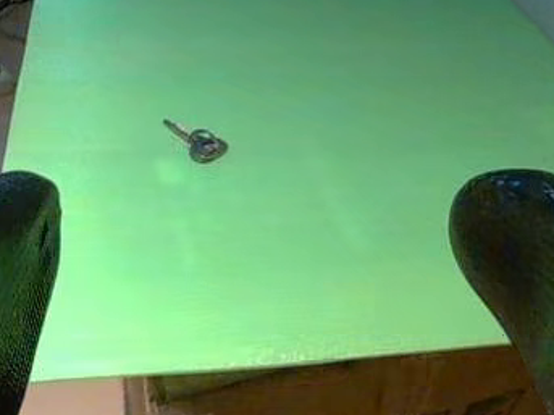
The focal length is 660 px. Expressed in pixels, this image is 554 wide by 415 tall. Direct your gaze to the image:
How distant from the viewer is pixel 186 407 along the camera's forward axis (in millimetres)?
356

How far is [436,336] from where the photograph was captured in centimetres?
34.7

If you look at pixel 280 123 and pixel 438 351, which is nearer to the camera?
pixel 438 351

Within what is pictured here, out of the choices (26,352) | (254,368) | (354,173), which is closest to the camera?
(26,352)

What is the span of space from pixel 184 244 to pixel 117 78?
0.169m

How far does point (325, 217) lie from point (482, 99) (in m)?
0.193

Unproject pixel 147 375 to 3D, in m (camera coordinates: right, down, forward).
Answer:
(-0.060, 0.078, 0.308)

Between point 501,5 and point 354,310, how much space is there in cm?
41.6

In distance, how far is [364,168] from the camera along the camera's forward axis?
434mm

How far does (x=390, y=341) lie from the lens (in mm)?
341

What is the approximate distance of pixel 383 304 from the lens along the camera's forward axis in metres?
0.358

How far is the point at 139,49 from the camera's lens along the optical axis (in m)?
0.504

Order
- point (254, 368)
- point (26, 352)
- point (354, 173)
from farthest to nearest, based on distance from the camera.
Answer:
point (354, 173)
point (254, 368)
point (26, 352)

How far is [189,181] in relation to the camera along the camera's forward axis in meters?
0.407

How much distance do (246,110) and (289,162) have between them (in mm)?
60

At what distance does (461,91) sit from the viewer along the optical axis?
0.516 meters

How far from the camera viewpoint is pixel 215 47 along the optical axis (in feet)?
1.704

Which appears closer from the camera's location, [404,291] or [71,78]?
[404,291]

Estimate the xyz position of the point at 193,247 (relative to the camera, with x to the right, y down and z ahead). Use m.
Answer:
(-0.048, 0.023, 0.370)

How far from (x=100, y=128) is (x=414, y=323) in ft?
0.767

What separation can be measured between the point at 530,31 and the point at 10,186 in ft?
1.969

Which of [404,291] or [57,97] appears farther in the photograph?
[57,97]

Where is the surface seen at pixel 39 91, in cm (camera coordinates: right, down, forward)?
(-17.0, -8.2, 45.3)
